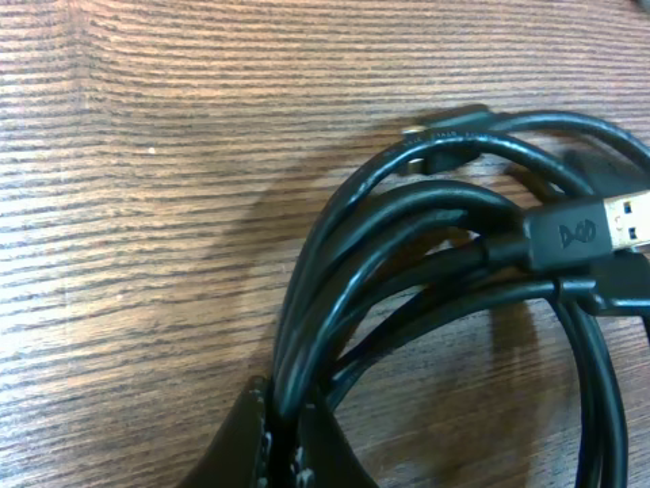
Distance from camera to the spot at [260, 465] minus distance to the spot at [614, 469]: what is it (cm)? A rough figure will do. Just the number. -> -6
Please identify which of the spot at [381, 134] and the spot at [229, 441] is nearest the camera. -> spot at [229, 441]
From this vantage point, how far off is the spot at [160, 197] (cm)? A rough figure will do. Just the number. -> 10
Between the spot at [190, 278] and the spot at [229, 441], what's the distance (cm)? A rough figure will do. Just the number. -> 4
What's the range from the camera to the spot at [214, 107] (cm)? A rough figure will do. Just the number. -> 10
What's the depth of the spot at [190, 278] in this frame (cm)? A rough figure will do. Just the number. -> 10
